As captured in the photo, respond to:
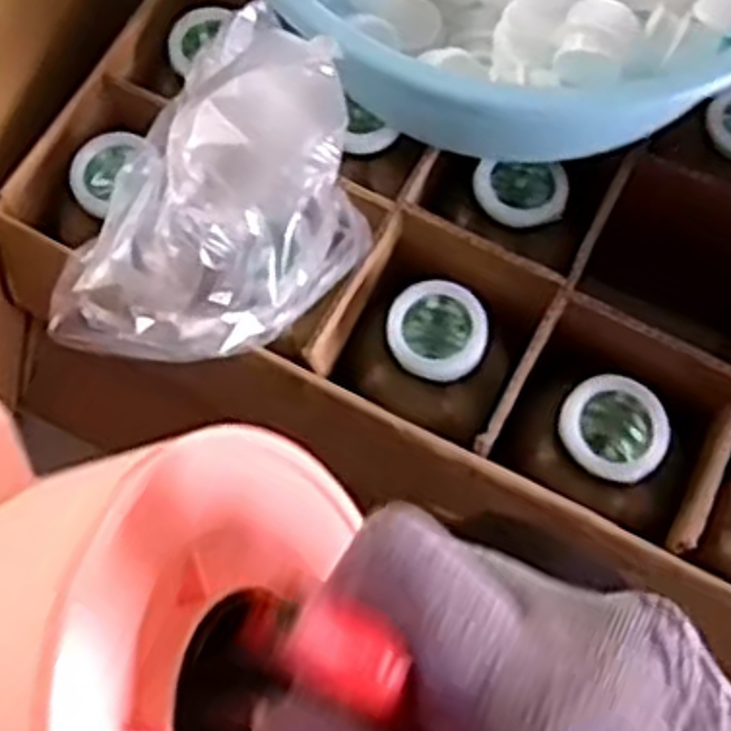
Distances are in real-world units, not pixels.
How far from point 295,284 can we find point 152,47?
0.775 feet

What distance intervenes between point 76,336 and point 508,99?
0.274m

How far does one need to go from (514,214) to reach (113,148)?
0.863 ft

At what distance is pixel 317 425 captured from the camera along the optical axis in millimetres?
652

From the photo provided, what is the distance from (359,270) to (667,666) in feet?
1.604

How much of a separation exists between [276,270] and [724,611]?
30.9 cm

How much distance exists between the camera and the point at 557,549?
24.99 inches

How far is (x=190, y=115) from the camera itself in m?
0.518

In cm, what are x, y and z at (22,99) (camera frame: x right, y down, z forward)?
(-23.2, -17.9, 73.0)

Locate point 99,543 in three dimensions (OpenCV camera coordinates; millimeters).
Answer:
(-50, 33, 216)

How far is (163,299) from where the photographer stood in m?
0.596

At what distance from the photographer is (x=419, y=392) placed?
706 millimetres

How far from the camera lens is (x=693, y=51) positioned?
2.028ft

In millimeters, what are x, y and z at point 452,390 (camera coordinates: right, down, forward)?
(53, 14, 702)

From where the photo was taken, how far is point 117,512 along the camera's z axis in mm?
221

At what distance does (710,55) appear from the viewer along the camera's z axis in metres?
0.607

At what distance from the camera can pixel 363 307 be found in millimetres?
717
